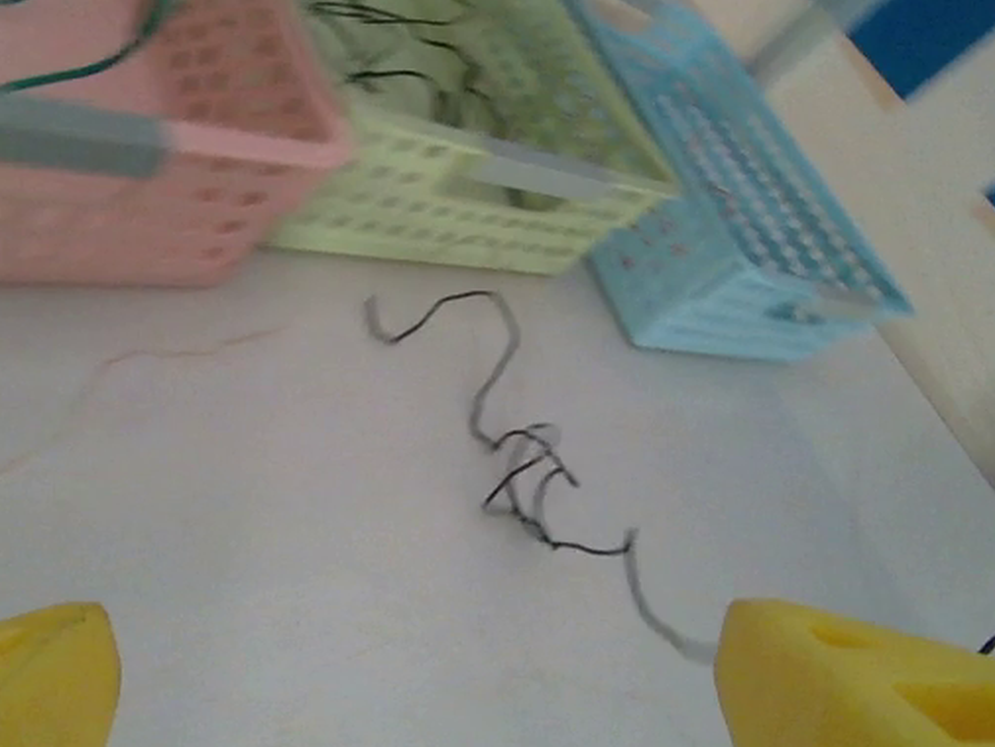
Question: in gripper-cam coordinates, is the pink basket at (238, 97) an up move or a down move?
Answer: up

Question: distance from camera to the pink basket at (238, 97) in centimeters?
Answer: 28.7 cm

Question: How far does the arm still need to advance before the fingertips are even with the blue basket at (750, 266) in centimeters?
Answer: 29.0 cm

Question: By how much should the gripper move forward to bring its tips level with the pale green basket at (417, 197) in centimeters?
Answer: 23.8 cm

Question: distance left right from fingers to the pale green basket at (417, 197) in centimeters?
Answer: 0.2 cm right

Question: How far is the pink basket at (238, 97) laterally from where the fingertips are in centimeters?
Answer: 6.5 cm left

Question: How far does the blue basket at (750, 266) sit to either side of the jaws in centimeters?
Answer: 16.6 cm right

